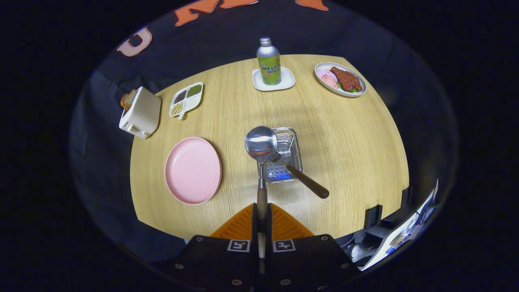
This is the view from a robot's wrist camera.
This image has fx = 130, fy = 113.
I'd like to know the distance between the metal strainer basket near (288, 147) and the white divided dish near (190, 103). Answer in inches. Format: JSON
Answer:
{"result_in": 15.1}
